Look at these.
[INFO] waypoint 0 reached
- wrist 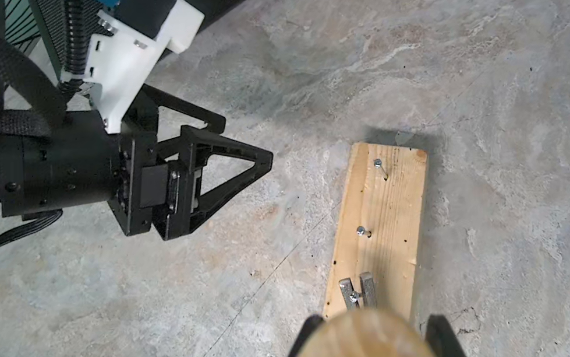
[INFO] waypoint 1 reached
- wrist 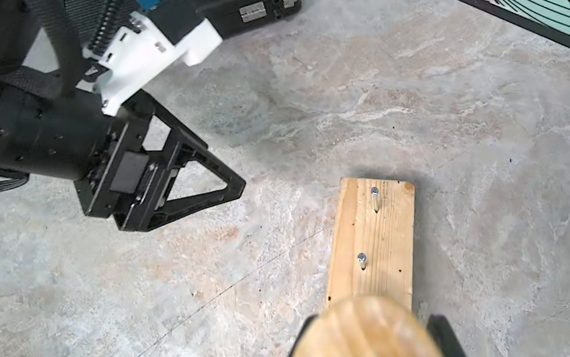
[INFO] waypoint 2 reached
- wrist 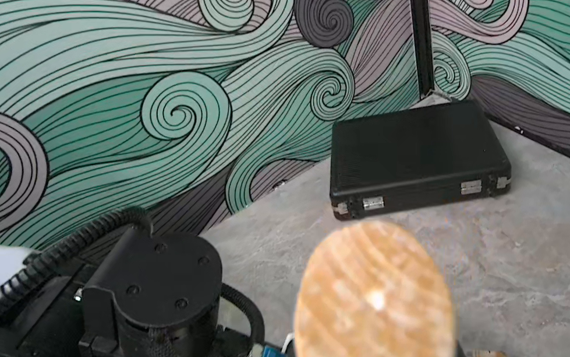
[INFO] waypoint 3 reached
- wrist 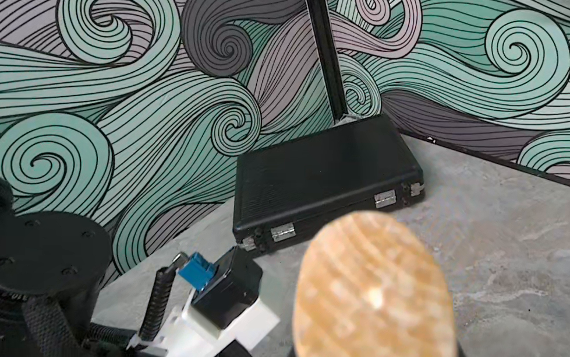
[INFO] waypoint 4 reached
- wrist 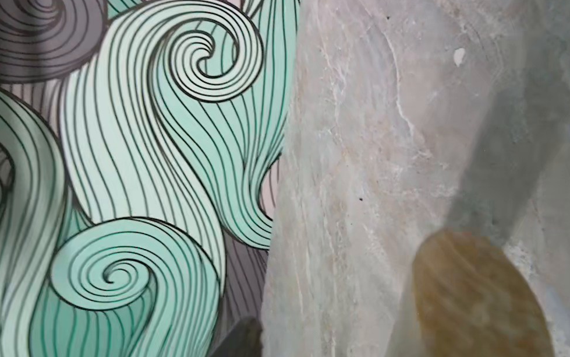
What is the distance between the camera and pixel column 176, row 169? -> 53.4 centimetres.
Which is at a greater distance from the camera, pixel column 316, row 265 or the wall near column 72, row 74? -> The wall near column 72, row 74.
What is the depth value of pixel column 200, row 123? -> 50.4 centimetres.
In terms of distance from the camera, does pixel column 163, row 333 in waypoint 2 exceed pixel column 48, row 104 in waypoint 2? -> Nope.
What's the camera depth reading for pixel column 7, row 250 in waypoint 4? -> 53.9 centimetres.
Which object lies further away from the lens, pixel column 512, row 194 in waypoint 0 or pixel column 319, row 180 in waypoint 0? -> Pixel column 319, row 180 in waypoint 0.
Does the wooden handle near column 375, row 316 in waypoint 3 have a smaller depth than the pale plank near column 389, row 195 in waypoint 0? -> Yep.
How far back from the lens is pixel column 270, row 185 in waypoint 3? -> 68.0 centimetres.
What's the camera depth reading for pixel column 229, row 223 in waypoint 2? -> 76.3 centimetres.
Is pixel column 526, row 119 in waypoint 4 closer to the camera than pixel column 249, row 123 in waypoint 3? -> Yep.
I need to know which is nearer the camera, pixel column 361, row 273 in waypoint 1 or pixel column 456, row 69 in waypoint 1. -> Pixel column 361, row 273 in waypoint 1.
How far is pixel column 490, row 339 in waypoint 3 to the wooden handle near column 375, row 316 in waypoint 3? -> 45.1 centimetres.
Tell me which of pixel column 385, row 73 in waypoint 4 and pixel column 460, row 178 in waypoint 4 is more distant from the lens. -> Pixel column 385, row 73 in waypoint 4.
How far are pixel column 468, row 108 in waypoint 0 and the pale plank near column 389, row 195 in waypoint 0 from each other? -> 13.5 centimetres.
